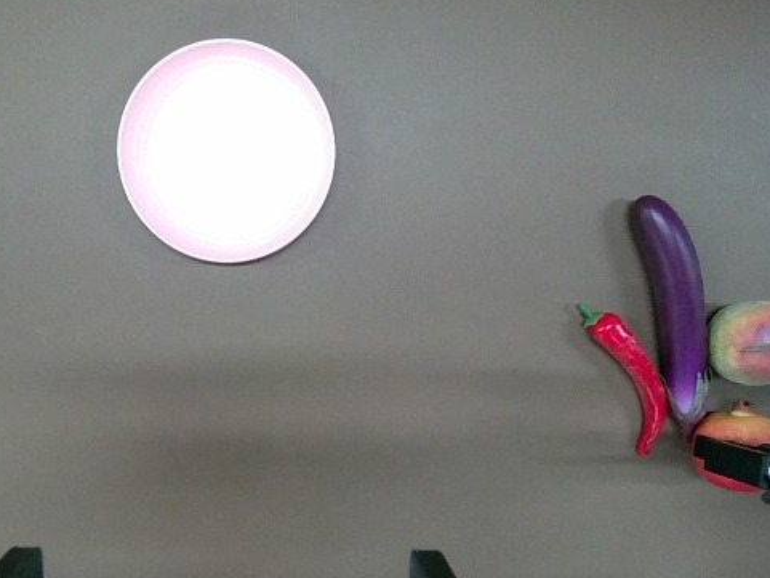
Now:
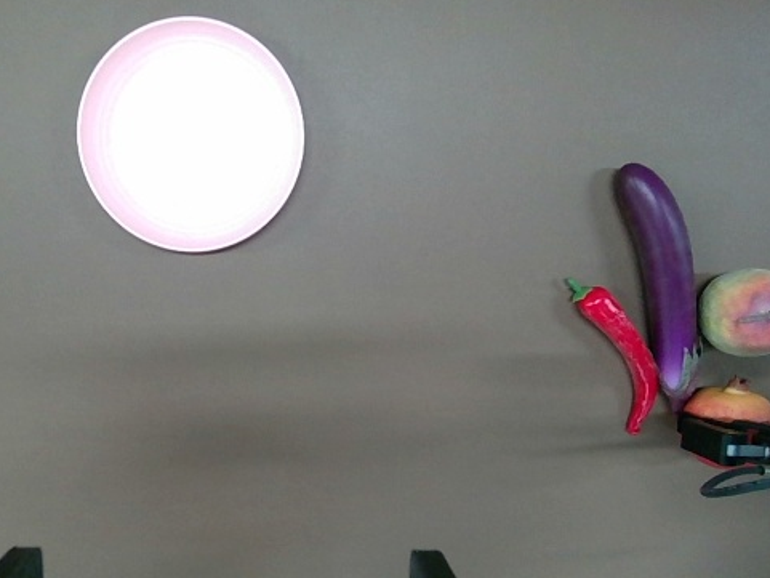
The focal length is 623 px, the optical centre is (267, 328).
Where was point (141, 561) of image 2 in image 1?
[155, 563]
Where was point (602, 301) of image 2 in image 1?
[613, 327]
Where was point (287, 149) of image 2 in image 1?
[317, 168]
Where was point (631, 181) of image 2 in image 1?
[646, 212]
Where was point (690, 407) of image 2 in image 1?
[702, 430]
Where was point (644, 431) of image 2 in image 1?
[654, 453]
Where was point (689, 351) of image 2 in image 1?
[701, 376]
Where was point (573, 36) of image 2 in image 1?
[595, 72]
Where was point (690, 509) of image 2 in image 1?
[694, 533]
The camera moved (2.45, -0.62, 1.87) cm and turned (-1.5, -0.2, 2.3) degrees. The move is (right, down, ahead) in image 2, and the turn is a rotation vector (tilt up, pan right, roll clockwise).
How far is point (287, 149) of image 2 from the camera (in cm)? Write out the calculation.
Match in image 1: (317, 168)
Lens distortion: small
Corrected for the turn = (317, 168) rotated by (1.5, 0.2, -2.3) degrees = (313, 149)
Disparity in x = 313 - 287 = 26 px
Pixels from centre = 313 - 267 = 46 px
Depth = (focal length * move right - pixels from centre * move ahead) / disparity = (623 * 2.45 - 46 * 1.87) / 26 = (1526.35 - 86.02) / 26 = 1440.33 / 26 = 55.4 cm
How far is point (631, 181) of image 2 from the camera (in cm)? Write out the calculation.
Match in image 1: (646, 212)
Lens distortion: small
Corrected for the turn = (646, 212) rotated by (1.5, 0.2, -2.3) degrees = (646, 179)
Disparity in x = 646 - 631 = 15 px
Pixels from centre = 646 - 267 = 379 px
Depth = (focal length * move right - pixels from centre * move ahead) / disparity = (623 * 2.45 - 379 * 1.87) / 15 = (1526.35 - 708.73) / 15 = 817.62 / 15 = 54.5 cm
